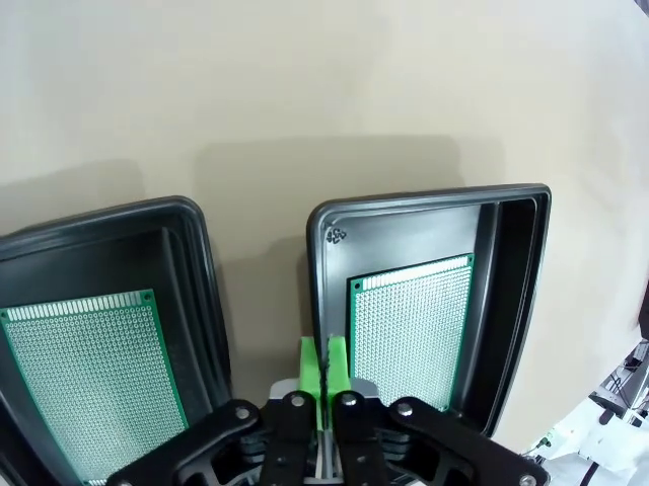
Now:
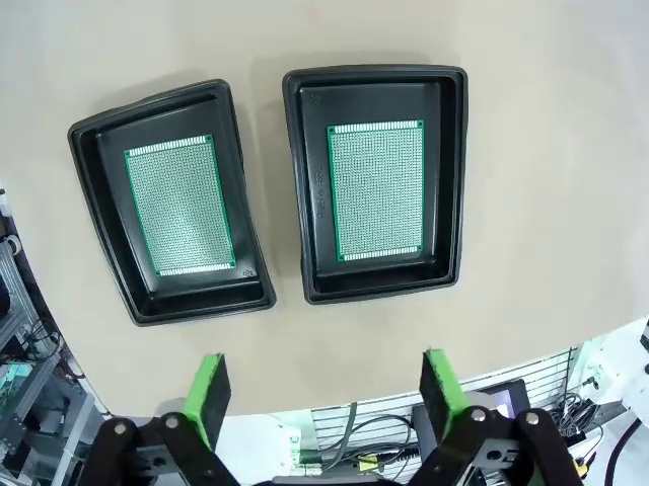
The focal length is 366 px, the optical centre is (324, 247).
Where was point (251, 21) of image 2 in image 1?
[239, 80]
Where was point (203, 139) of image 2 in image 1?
[137, 298]
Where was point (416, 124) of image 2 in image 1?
[466, 261]
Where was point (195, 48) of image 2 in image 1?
[126, 120]
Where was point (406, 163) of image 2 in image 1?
[446, 315]
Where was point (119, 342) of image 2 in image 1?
out of view
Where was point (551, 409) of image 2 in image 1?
hidden
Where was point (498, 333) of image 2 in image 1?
hidden
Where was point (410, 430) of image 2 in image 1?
out of view
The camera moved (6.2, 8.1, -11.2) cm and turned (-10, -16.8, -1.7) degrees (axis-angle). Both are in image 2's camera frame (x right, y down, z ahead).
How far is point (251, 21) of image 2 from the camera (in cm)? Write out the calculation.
Match in image 1: (239, 80)
Lens distortion: too large to triangulate
Estimated depth ≈ 23.8 cm
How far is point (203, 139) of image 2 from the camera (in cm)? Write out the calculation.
Match in image 1: (137, 298)
Lens distortion: too large to triangulate
Estimated depth ≈ 27.2 cm
